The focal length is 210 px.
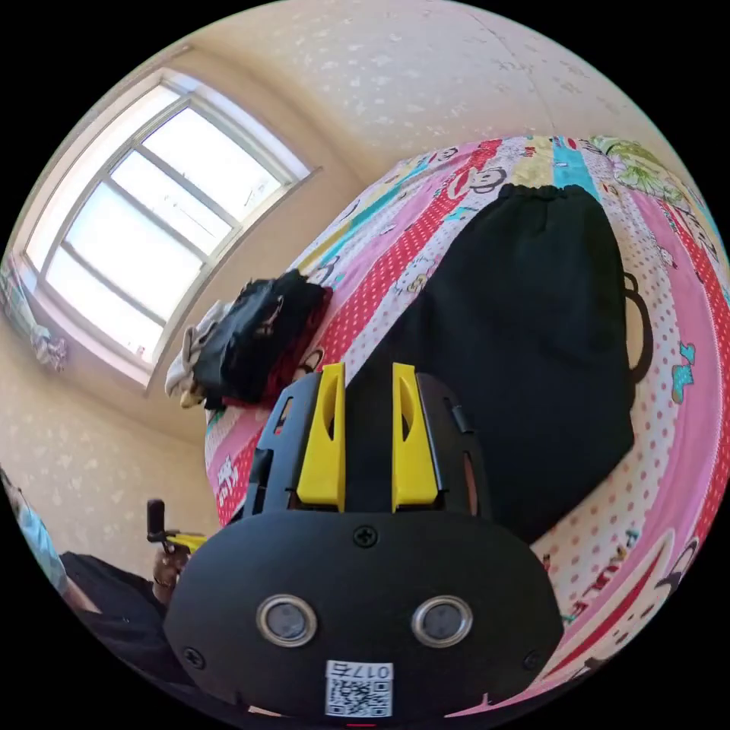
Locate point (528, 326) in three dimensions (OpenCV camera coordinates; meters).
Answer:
(0.159, -0.046, 0.173)

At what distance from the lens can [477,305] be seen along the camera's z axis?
0.720ft

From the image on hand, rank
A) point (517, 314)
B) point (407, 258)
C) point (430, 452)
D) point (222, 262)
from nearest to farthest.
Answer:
point (430, 452), point (517, 314), point (407, 258), point (222, 262)

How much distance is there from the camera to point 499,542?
0.130ft

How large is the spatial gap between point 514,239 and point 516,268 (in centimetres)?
6.6

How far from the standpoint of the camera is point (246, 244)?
3.180 feet

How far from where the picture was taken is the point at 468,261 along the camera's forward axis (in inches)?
10.06

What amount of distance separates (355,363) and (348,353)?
0.098ft

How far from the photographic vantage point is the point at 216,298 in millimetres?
998

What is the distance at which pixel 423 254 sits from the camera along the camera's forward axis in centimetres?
33.5

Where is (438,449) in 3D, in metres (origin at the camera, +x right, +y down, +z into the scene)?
(0.025, 0.027, 0.072)

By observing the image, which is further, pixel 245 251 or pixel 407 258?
pixel 245 251

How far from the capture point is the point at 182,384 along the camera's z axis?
17.99 inches

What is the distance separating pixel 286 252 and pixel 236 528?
1362 mm

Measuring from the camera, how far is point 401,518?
0.048m

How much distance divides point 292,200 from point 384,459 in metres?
1.464

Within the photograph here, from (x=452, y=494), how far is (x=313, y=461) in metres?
0.047

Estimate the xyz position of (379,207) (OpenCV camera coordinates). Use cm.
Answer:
(3.8, -57.5, 61.0)

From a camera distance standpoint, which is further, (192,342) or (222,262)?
(222,262)

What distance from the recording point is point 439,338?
0.236 meters

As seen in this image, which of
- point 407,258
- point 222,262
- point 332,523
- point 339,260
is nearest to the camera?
point 332,523

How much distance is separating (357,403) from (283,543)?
0.749 ft

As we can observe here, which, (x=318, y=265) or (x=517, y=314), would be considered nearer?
(x=517, y=314)
